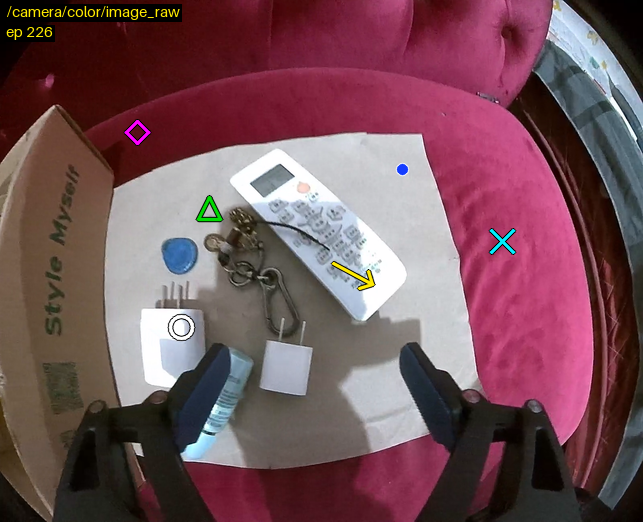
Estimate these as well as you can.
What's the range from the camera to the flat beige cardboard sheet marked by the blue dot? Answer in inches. roughly 7 inches
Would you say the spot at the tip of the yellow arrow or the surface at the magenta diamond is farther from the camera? the surface at the magenta diamond
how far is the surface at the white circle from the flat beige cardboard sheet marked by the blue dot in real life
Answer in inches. roughly 8 inches
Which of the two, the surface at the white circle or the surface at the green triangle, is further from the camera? the surface at the green triangle
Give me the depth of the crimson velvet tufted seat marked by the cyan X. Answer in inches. roughly 8 inches
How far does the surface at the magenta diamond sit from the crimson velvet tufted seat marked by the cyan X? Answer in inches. roughly 16 inches
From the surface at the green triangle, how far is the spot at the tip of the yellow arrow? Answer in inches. roughly 5 inches
